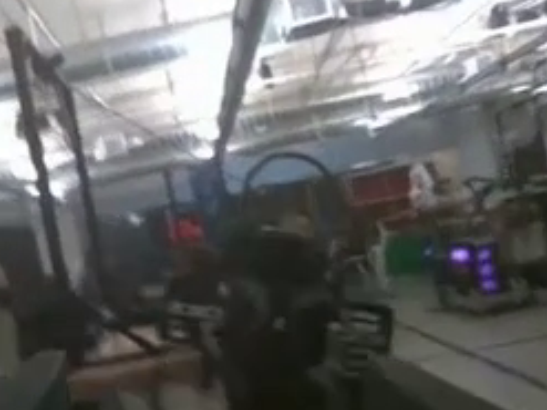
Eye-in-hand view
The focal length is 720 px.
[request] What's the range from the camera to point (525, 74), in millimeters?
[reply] 5282 mm
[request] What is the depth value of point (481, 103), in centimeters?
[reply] 523.5 cm
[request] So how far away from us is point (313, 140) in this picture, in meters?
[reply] 5.078 m
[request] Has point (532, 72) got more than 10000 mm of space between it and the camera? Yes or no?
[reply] no
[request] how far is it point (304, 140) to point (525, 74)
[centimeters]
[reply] 151.9 cm
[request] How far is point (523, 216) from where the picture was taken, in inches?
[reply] 188.0 in
